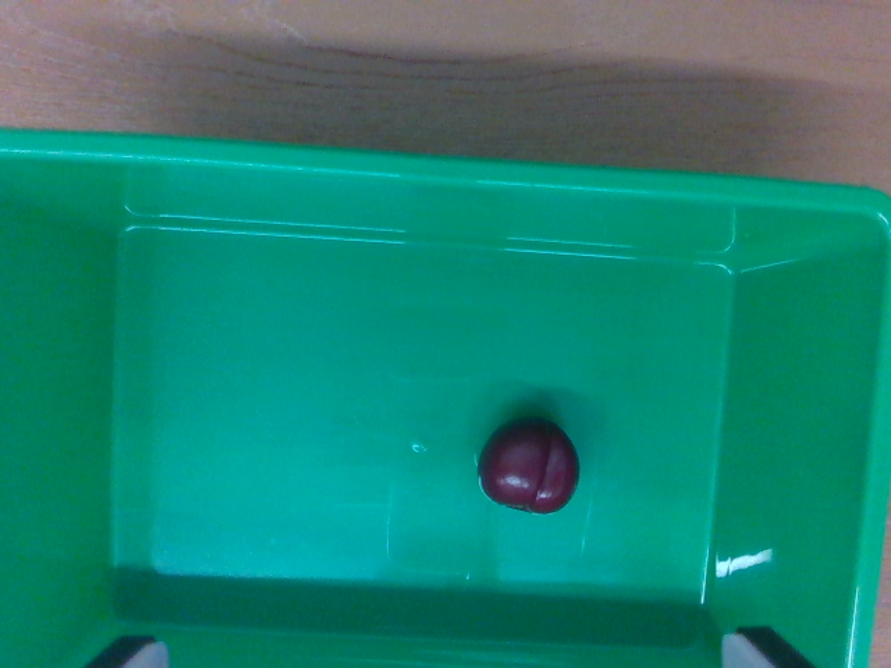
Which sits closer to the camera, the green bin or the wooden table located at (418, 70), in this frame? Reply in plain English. The green bin is closest.
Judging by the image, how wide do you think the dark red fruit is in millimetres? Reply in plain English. 53 millimeters
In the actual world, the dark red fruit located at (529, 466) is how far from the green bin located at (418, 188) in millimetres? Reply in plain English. Approximately 169 millimeters.
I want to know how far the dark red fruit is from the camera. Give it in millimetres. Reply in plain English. Its depth is about 447 millimeters.
